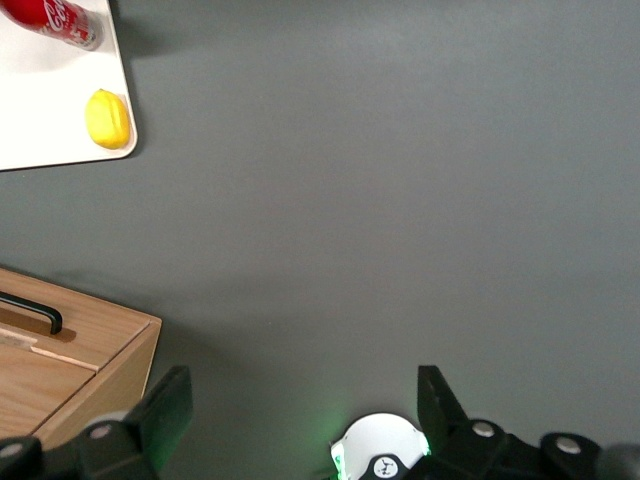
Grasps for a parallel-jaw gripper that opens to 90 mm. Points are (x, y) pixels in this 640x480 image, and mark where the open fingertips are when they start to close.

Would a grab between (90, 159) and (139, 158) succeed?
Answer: No

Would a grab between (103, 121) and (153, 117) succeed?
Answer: No

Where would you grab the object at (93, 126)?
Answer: [[82, 117], [142, 123]]

